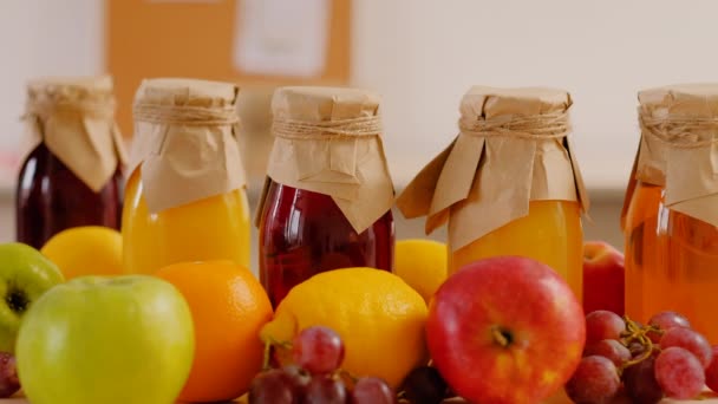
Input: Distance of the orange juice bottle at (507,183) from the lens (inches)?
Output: Around 33.5 inches.
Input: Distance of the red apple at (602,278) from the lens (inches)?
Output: Around 37.1 inches.
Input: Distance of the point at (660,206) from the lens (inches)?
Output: Around 34.6 inches.
